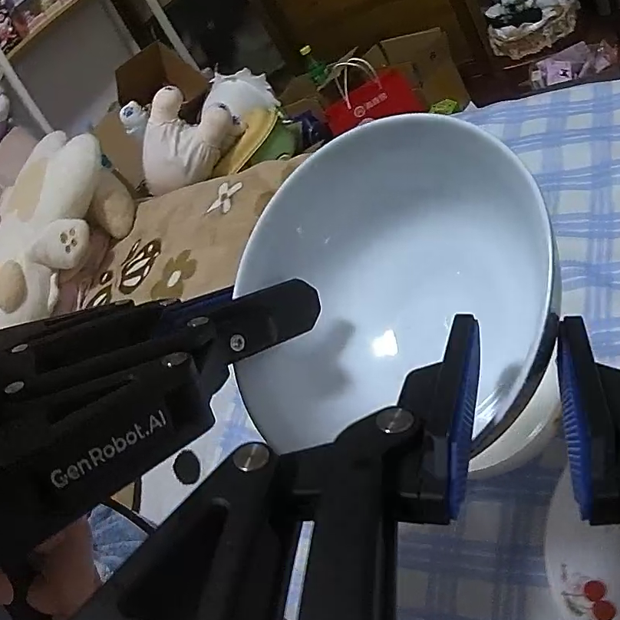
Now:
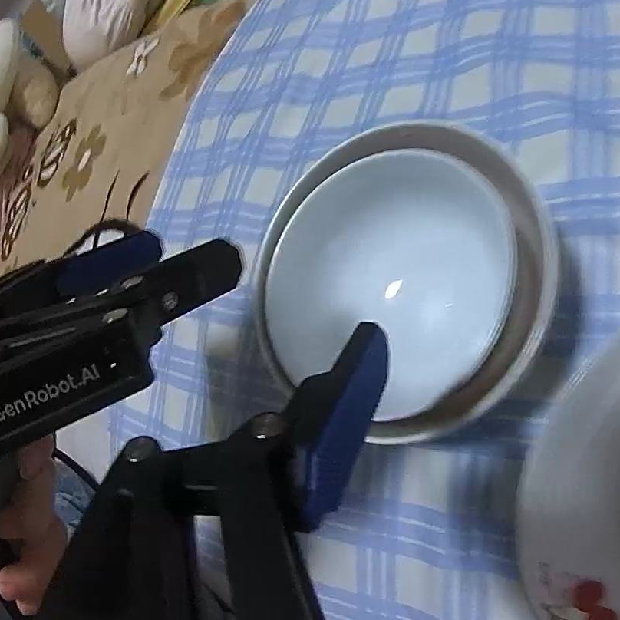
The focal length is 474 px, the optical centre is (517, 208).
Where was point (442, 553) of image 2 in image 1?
[490, 571]
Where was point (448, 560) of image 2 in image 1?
[495, 576]
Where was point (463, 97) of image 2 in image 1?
hidden
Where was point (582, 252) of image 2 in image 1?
hidden
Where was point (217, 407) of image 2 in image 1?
hidden
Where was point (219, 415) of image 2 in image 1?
hidden
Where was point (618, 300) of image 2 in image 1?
hidden
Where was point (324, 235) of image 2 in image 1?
hidden
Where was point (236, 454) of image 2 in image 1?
on the gripper
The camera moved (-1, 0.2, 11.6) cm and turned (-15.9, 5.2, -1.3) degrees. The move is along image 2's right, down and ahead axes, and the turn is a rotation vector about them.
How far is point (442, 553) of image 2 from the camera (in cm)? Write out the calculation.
Same point in image 1: (490, 571)
Lens distortion: too large to triangulate
Depth by eye ~ 17.2 cm
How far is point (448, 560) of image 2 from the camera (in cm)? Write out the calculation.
Same point in image 1: (495, 576)
Lens distortion: too large to triangulate
Depth by eye ~ 17.0 cm
